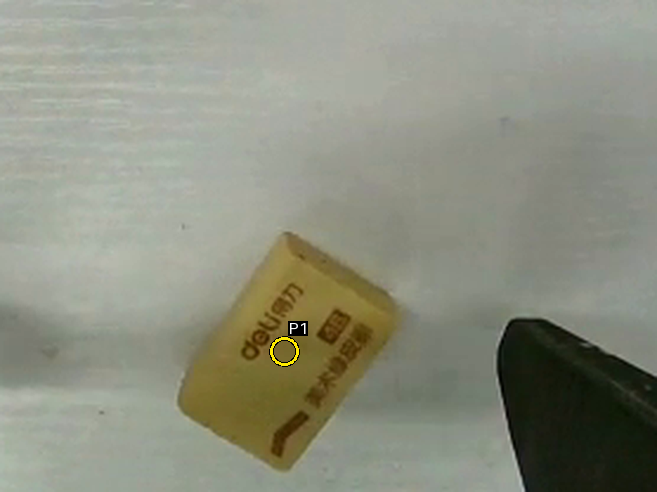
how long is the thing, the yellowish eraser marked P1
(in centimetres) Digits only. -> 3
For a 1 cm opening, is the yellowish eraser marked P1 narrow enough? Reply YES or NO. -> NO.
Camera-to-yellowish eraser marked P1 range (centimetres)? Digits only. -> 15
